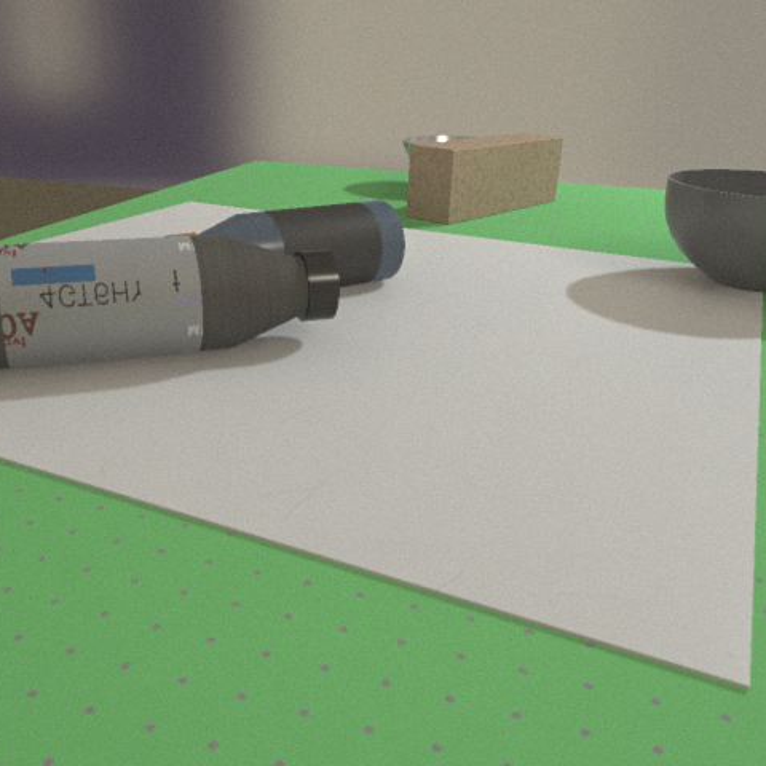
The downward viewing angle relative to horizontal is 22 deg.
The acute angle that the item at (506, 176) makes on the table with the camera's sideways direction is 50 deg.
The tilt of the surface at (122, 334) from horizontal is 72 deg.
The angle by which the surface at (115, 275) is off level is 51 deg.
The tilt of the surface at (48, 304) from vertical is 17 deg.
